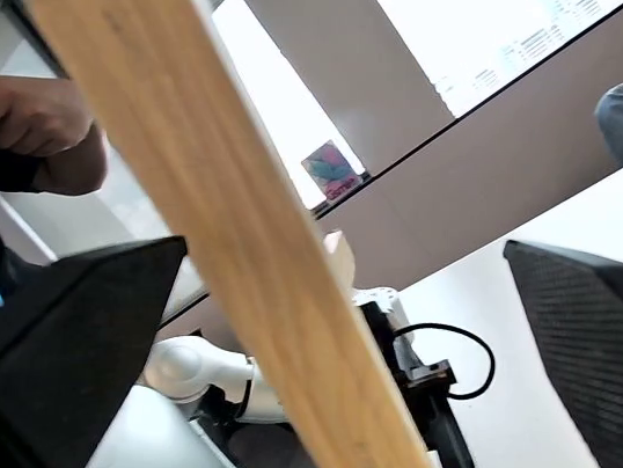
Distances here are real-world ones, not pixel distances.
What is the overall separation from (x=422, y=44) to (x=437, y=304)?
1473 mm

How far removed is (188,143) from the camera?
0.104 metres

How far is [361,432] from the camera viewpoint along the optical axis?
0.434 ft

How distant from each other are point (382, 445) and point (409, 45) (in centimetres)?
185.4

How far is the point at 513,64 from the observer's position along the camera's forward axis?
163.6cm

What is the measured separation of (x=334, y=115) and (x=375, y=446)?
1820 mm

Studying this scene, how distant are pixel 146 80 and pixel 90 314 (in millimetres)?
67

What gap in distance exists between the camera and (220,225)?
4.34 inches

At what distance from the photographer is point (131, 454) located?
24.8 cm

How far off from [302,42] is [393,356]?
5.889 ft

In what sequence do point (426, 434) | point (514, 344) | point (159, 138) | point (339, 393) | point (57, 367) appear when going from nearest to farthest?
point (57, 367)
point (159, 138)
point (339, 393)
point (426, 434)
point (514, 344)

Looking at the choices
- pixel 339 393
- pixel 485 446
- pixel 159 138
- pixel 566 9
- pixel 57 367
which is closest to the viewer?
pixel 57 367

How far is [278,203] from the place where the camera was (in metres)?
0.107

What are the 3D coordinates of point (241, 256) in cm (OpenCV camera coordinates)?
(-2.2, 0.7, 11.2)

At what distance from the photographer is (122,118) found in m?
0.104

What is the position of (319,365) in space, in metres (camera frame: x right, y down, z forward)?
(0.003, 0.046, 0.123)

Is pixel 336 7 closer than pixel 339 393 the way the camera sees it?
No

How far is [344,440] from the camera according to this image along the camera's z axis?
0.133 metres

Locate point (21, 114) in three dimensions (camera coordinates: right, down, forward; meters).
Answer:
(-0.243, -0.101, 0.313)

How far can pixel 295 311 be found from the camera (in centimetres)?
11.7

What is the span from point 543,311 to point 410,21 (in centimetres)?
197.7

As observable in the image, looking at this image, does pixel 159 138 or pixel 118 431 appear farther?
pixel 118 431
